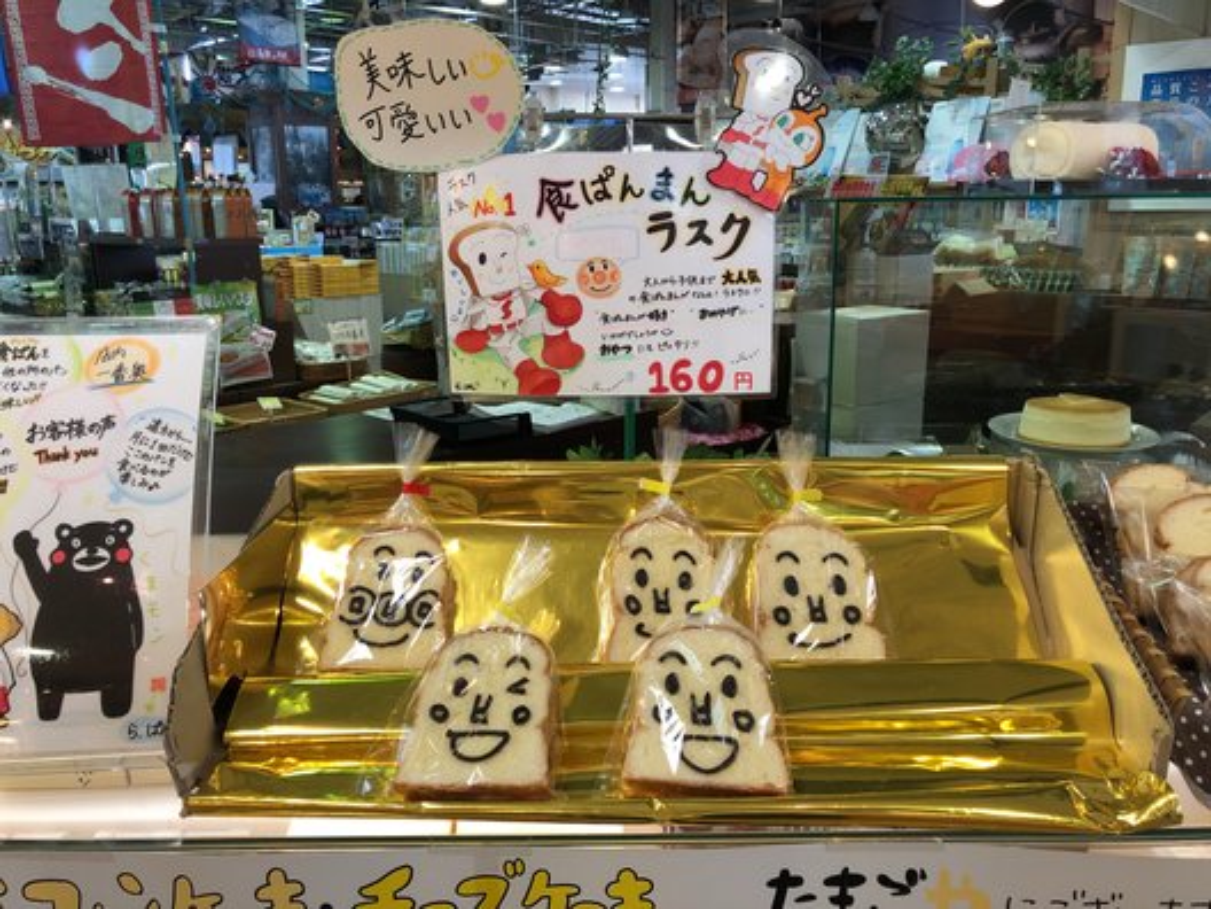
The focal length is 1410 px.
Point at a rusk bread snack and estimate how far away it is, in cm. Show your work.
Location: (487, 705)
Endpoints: (455, 797), (542, 545)
Size in the image = sqrt((542 - 455)^2 + (797 - 545)^2) = 267 px
Real size: about 14.8 cm
Distance from the camera = focal length * real size / size in the image = 1410 * 14.8 / 267 = 78.2 cm
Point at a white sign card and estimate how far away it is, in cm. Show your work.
Location: (604, 278)
Endpoints: (443, 260), (771, 294)
Size in the image = sqrt((771 - 443)^2 + (294 - 260)^2) = 330 px
Real size: about 23.3 cm
Distance from the camera = focal length * real size / size in the image = 1410 * 23.3 / 330 = 99.6 cm
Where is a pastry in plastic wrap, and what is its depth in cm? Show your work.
Location: (654, 565)
Endpoints: (627, 659), (684, 434)
Size in the image = sqrt((684 - 627)^2 + (659 - 434)^2) = 232 px
Real size: about 14.9 cm
Distance from the camera = focal length * real size / size in the image = 1410 * 14.9 / 232 = 90.6 cm
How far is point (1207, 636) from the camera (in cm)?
82.2
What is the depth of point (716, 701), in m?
0.780
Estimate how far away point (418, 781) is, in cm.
75.0
